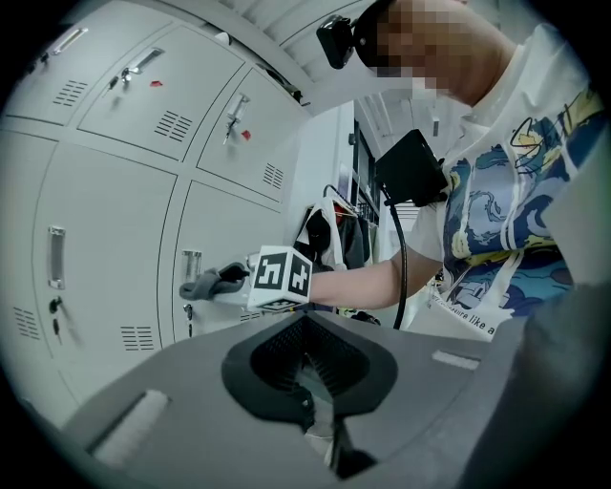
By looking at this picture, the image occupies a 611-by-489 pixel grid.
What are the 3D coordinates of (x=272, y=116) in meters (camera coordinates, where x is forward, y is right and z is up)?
(0.384, -0.110, 0.413)

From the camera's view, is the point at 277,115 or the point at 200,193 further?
the point at 277,115

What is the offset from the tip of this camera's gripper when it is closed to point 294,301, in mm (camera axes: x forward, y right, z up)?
(83, -24, -30)

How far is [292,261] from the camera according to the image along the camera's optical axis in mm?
196

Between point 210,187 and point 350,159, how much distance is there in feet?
7.275

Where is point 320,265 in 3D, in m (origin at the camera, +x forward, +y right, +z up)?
(0.931, 0.094, -0.159)

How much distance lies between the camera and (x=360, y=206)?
3.362m

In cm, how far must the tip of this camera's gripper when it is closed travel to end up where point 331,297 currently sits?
18.5

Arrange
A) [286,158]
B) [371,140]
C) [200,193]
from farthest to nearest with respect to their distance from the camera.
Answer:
[371,140], [286,158], [200,193]

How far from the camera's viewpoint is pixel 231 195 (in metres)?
0.322

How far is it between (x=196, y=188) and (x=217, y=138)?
13.6 cm

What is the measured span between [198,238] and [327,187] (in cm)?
104.9

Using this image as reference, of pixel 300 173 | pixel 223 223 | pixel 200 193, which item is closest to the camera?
pixel 200 193

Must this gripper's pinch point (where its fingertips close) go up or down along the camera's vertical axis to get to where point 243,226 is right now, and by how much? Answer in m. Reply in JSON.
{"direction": "up", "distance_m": 0.092}

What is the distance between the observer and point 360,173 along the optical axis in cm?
318.8

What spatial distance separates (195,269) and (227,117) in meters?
0.384

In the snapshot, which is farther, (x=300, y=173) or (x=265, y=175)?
(x=300, y=173)

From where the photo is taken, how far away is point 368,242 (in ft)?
4.044

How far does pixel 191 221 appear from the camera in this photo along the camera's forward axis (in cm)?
25.6

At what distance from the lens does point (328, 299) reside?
0.921ft

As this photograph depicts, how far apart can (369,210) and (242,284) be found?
416.7 cm

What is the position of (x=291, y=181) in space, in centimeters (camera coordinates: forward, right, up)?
(47.6, -4.9, 20.7)

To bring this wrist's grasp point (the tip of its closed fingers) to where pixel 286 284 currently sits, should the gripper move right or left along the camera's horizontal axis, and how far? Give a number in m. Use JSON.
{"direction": "left", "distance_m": 0.032}

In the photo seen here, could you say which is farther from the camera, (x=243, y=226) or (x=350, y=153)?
(x=350, y=153)

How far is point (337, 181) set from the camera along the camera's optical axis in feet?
5.381

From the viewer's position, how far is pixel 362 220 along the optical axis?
4.155 feet

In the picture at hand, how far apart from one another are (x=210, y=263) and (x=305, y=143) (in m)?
1.306
